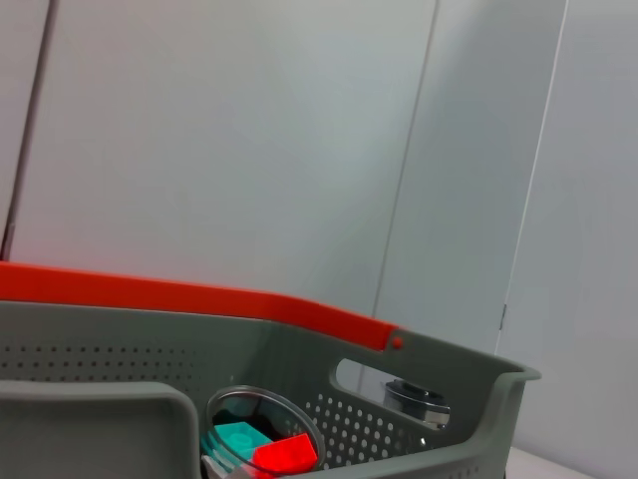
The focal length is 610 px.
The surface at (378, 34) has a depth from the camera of 62.8 cm.
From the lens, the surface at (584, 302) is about 91.7 cm away.
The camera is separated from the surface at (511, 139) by 90.3 cm.
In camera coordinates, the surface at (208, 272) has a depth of 51.1 cm.
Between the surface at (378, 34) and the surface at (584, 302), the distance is 54.0 cm.
